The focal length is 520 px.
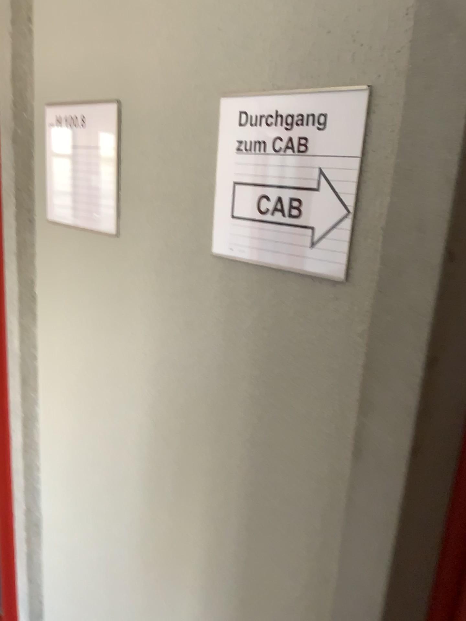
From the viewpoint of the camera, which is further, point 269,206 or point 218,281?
point 218,281

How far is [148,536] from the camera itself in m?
0.94

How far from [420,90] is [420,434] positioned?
34 centimetres

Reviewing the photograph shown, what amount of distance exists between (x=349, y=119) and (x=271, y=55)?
0.46ft

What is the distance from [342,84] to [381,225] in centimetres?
16

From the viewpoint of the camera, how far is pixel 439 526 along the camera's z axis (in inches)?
24.8

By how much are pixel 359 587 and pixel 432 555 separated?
105 millimetres

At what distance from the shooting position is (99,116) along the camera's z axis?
0.87m

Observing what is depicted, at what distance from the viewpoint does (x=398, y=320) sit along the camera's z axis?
0.53 metres

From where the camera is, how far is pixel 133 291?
869mm

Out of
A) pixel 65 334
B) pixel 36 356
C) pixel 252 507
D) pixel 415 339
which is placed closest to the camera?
pixel 415 339

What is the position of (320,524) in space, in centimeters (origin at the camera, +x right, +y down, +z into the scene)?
(12, 29, 68)

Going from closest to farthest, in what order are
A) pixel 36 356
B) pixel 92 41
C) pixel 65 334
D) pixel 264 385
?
pixel 264 385
pixel 92 41
pixel 65 334
pixel 36 356

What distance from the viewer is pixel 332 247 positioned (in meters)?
0.61

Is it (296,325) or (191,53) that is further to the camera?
(191,53)

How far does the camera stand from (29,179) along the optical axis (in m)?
1.01

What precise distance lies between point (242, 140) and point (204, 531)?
0.60m

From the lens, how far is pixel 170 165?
77 centimetres

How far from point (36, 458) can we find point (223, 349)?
66cm

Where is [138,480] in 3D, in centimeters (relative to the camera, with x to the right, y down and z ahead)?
(-17, 32, 94)

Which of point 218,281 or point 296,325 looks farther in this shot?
point 218,281

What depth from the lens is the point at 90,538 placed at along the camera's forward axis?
1.07m

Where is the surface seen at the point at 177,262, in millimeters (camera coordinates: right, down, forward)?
(-84, -64, 792)
